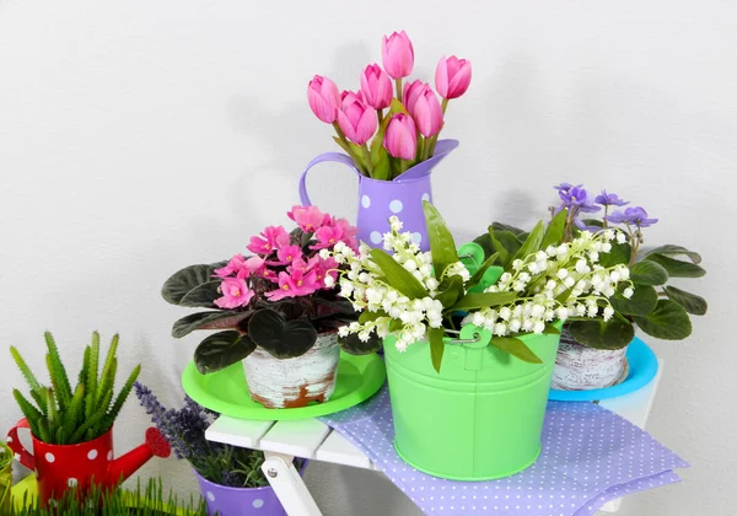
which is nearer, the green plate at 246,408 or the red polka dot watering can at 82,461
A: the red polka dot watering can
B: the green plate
B
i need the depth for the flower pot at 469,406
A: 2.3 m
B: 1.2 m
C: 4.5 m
B
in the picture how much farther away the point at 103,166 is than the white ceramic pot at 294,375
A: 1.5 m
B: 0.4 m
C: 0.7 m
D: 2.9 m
B
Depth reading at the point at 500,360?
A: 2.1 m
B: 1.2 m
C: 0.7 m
B
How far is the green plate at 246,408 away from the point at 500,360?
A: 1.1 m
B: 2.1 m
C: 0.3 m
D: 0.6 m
C
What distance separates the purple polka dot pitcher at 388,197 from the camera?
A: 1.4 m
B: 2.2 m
A
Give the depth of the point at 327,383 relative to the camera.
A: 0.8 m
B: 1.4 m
B
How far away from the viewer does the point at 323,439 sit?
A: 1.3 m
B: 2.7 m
A
